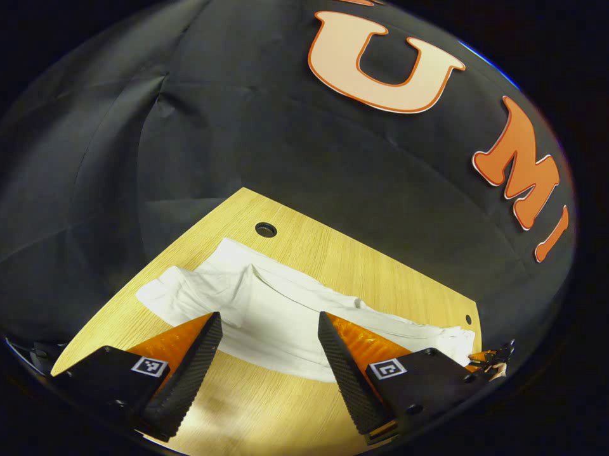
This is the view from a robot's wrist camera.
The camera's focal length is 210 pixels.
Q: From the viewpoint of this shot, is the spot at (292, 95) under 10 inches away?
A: No.
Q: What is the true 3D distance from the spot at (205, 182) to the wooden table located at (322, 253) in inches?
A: 15.9 inches.
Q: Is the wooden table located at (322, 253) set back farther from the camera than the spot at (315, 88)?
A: Yes.
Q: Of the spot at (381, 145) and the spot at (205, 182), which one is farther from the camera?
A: The spot at (205, 182).
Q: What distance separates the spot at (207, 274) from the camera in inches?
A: 13.0 inches.
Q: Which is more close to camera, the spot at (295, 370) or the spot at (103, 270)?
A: The spot at (295, 370).
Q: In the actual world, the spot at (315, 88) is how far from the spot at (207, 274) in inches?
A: 19.6 inches.
